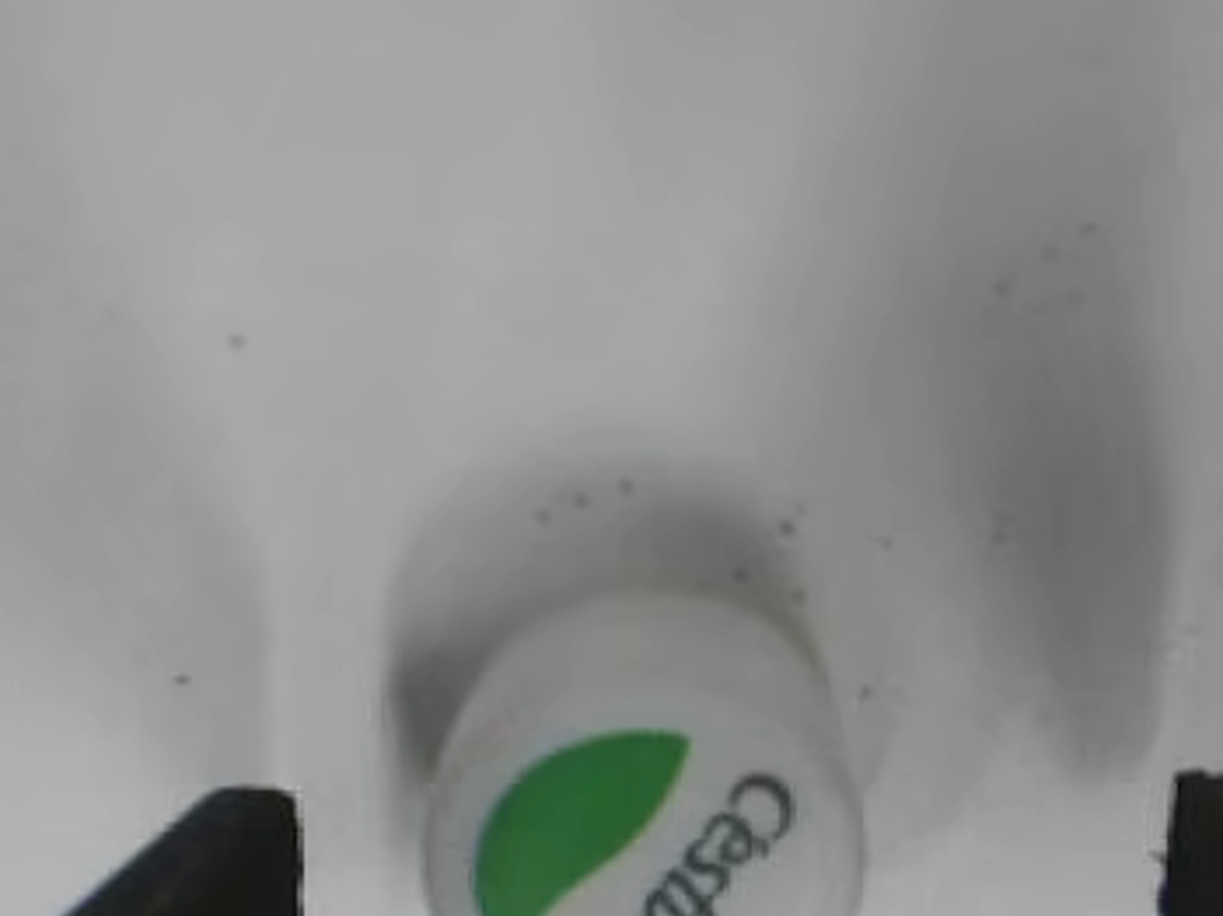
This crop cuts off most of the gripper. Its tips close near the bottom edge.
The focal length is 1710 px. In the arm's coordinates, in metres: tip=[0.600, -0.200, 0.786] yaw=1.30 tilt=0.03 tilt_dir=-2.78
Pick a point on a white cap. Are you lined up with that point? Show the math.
White cap: at (648, 805)
Going straight down, the gripper lands at: (743, 911)
Gap right in the image ≈ -0.007 m
Gap up in the image ≈ 0.010 m
Image right, in the arm's axes = (cos(yaw), sin(yaw)) = (cos(1.30), sin(1.30)) = (0.267, 0.964)
Image up, in the arm's axes = (-sin(yaw), cos(yaw)) = (-0.964, 0.267)
Move = gap right * image right + gap up * image up = -0.007 * (0.267, 0.964) + 0.010 * (-0.964, 0.267) = (-0.012, -0.004) m
New position = tip + move = (0.600, -0.200) + (-0.012, -0.004) = (0.588, -0.204) m
Length of the move = sqrt((-0.012)^2 + (-0.004)^2) = 0.013 m
Lined up (within 0.02 m)? 0.013 < 0.02, so yes
